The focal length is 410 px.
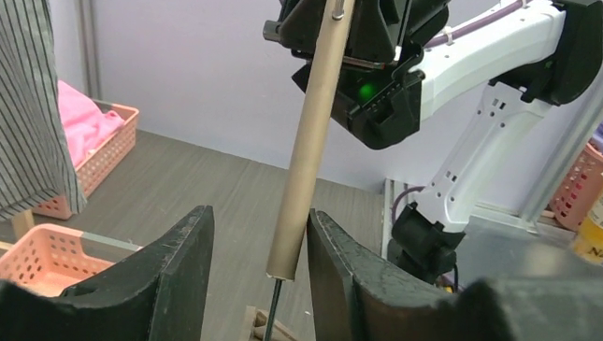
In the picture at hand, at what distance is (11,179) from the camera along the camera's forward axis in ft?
1.08

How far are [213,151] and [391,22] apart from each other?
720 millimetres

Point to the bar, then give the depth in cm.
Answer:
(316,120), 14.1 cm

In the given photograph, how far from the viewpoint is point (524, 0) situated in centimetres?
41.8

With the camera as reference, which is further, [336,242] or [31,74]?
[31,74]

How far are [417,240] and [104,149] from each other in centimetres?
55.3

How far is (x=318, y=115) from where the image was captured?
0.464 feet

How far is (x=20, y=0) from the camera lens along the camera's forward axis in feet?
0.86

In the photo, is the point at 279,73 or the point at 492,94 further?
the point at 279,73

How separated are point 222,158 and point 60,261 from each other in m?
0.42

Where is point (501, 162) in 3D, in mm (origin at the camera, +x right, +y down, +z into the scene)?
(245, -11, 522)

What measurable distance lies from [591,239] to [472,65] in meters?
0.59

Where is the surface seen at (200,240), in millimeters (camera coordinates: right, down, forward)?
(-29, 20, 112)

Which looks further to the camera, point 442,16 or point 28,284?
point 28,284

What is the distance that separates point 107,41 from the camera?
34.80 inches

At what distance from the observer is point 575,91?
0.46 meters

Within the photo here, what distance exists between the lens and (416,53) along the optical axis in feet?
1.14

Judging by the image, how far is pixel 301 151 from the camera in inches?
5.54
